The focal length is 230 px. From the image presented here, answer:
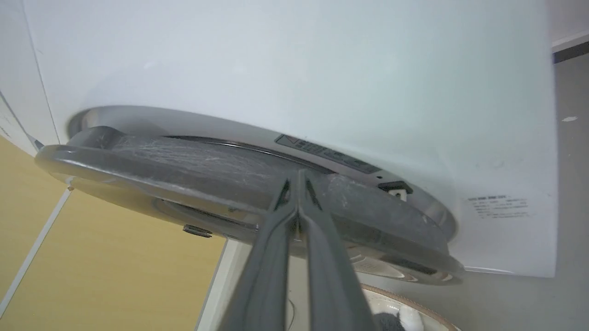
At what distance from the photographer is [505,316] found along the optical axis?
416mm

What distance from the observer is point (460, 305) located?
1.539ft

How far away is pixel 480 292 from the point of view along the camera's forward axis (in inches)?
18.11

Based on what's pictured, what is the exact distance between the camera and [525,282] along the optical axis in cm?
41.8

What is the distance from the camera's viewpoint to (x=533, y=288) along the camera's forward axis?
405mm

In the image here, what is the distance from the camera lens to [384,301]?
0.506 m

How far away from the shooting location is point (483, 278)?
0.467 m

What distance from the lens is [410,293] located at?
1.741 feet
